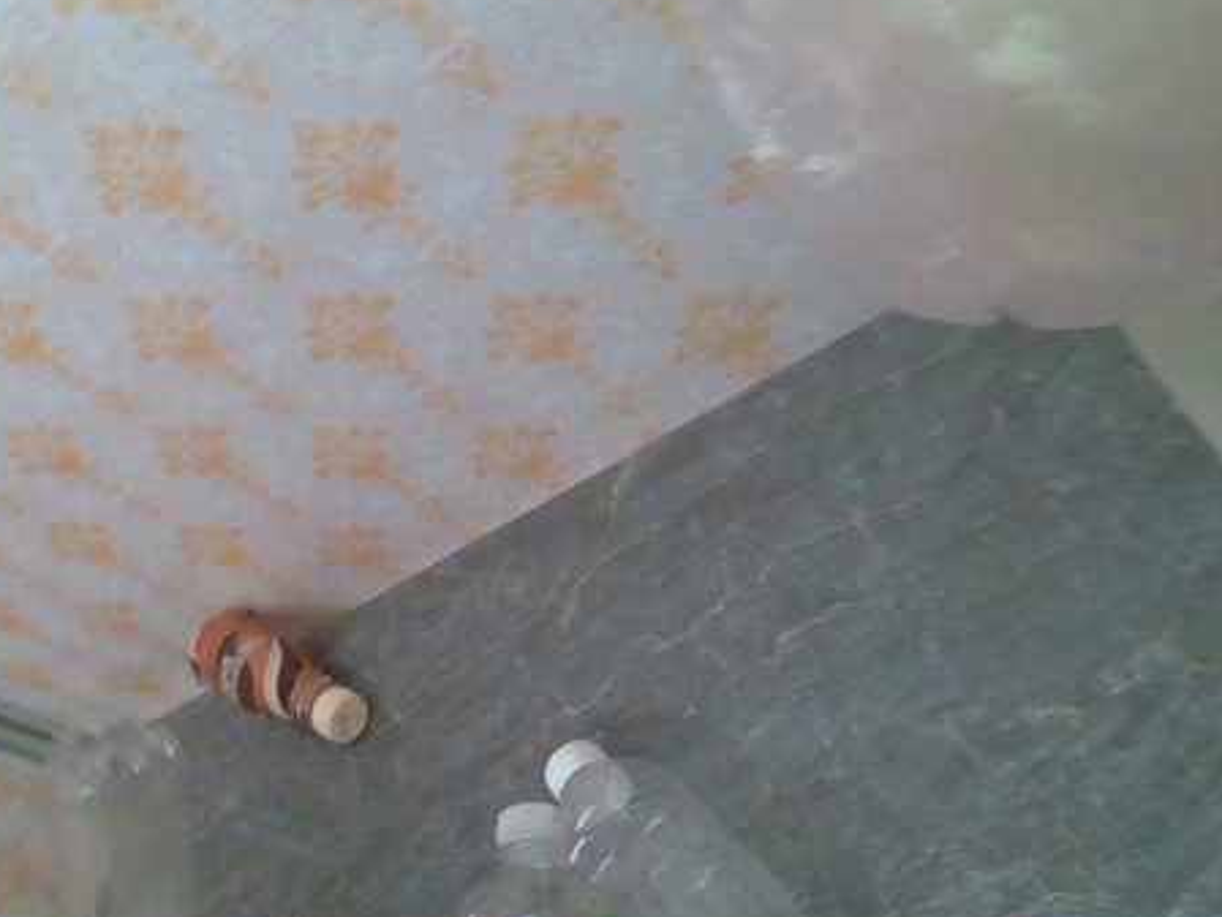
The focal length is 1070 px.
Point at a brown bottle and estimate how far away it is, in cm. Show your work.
Position in the image: (240, 662)
Opposite edges: (258, 712), (300, 652)
Size in pixels = √((300 − 258)² + (712 − 652)²) = 73 px
Physical size ≈ 4.8 cm
Depth = focal length × physical size / size in pixels = 1070 × 4.8 / 73 = 70.4 cm
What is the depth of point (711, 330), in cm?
52.4
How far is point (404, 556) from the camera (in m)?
0.703
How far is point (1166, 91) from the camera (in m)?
0.105
